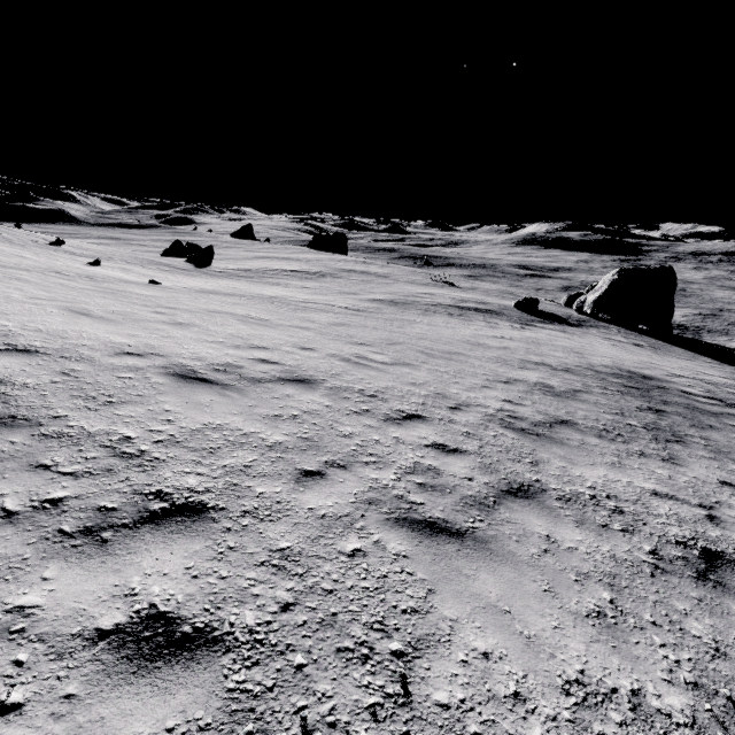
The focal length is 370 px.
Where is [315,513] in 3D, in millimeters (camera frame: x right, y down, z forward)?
(-488, 1368, 3434)

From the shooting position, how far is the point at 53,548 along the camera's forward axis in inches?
96.3

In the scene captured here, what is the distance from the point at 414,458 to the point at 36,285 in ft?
36.0

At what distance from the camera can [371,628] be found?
98.0 inches

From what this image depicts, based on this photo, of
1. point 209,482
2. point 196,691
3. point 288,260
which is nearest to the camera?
point 196,691

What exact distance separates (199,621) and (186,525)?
2.76 ft

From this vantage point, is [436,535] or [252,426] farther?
[252,426]

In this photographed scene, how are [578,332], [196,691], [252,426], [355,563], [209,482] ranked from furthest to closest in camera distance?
[578,332] → [252,426] → [209,482] → [355,563] → [196,691]

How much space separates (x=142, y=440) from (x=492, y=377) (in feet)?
31.1

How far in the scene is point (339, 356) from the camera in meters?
9.48

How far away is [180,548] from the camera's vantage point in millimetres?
2699

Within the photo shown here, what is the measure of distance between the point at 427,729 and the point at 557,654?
1.26 m

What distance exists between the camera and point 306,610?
98.2 inches

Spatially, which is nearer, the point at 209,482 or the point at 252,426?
the point at 209,482

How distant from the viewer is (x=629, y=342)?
2664 centimetres

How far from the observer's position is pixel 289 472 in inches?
156

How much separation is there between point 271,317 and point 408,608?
38.1 feet

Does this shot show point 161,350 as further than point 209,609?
Yes

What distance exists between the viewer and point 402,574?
3006 millimetres

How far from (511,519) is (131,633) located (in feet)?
12.0

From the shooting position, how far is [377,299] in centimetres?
2786

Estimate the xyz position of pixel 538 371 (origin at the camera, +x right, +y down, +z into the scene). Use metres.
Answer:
(6.11, 0.14, 13.17)

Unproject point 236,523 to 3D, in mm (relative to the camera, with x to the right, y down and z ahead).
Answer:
(-1099, 1300, 3070)
